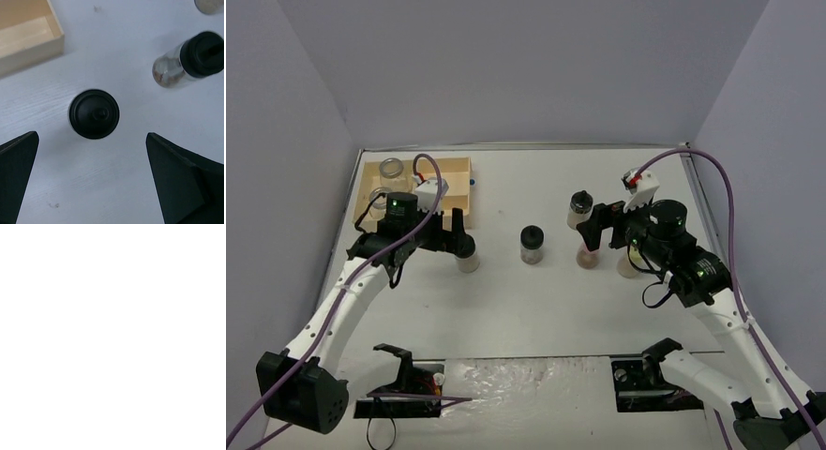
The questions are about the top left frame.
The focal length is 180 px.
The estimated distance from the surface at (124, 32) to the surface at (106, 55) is 5.7 centimetres.
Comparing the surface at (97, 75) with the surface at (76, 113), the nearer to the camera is the surface at (76, 113).
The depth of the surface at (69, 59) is 31.6 centimetres.
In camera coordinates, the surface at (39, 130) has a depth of 29.9 centimetres.
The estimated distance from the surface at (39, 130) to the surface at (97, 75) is 14.0 centimetres.
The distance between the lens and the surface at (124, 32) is 34.3 centimetres.
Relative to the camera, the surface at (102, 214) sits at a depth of 32.0 centimetres.
